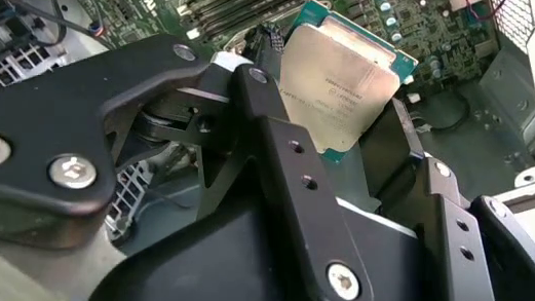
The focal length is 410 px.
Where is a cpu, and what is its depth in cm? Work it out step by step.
Position in the image: (337, 80)
Edge pixels: (282, 54), (380, 112)
Span in pixels = sqrt((380 - 282)^2 + (112 - 54)^2) = 114 px
Physical span: about 4.3 cm
Depth = focal length * physical span / span in pixels = 410 * 4.3 / 114 = 15.5 cm
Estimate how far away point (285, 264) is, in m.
0.07
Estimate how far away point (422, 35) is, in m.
0.35
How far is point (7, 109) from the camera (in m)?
0.07
